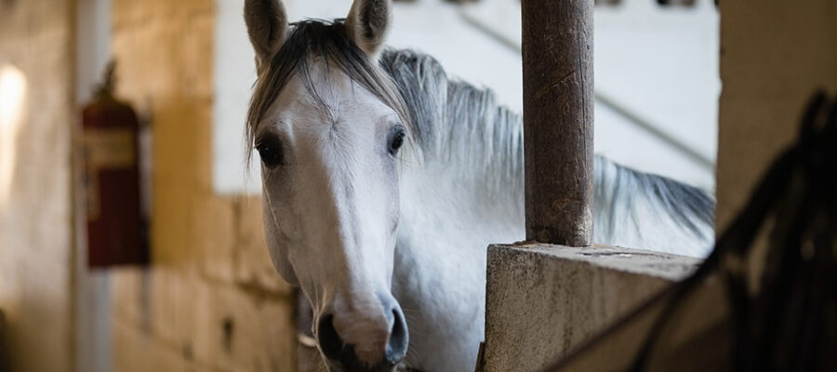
1. Out of the spot at (317, 109) and the red fire extinguisher, which one is the farther away?
The red fire extinguisher
2. How far away does the spot at (439, 195) sit from the point where this was shot?
About 179 cm
3. Estimate the camera's range to the spot at (71, 285).
About 384 cm
4. At what distance from the camera does the spot at (327, 170) appear?
About 157 cm
